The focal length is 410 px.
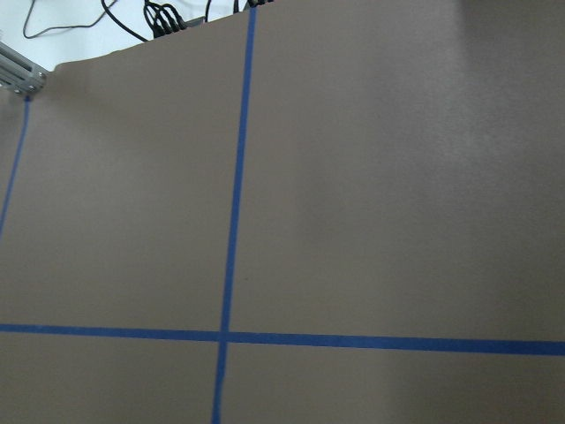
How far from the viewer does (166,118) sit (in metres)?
0.517

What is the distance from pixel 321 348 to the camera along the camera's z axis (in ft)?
1.193

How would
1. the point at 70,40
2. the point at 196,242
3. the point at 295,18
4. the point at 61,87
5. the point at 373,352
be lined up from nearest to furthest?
the point at 373,352
the point at 196,242
the point at 295,18
the point at 61,87
the point at 70,40

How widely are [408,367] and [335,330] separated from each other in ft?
0.220

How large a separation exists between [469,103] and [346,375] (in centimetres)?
26.6

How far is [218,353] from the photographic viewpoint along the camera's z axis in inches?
15.81

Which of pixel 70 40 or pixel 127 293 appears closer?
pixel 127 293

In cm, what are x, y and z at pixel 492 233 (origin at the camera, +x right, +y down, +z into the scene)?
(17.2, 1.9, 33.5)

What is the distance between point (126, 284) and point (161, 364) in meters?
0.103

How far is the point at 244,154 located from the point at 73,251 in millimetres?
258

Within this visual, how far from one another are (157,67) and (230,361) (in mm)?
391

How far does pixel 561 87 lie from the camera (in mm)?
343

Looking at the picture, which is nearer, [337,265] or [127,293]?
[337,265]

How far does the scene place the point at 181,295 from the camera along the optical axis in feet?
1.434

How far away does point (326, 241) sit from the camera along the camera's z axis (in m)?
0.389

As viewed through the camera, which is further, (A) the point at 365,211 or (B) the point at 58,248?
(B) the point at 58,248

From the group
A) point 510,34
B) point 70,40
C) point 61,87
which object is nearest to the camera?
point 510,34

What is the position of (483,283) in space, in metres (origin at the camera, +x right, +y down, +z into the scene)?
(0.161, 0.058, 0.328)

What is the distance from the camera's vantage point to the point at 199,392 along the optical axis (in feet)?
1.306

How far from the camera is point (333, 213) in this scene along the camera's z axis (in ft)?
1.294

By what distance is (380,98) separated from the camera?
16.02 inches

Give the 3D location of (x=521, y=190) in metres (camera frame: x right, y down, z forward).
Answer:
(0.196, -0.017, 0.335)

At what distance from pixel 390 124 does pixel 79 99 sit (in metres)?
0.459
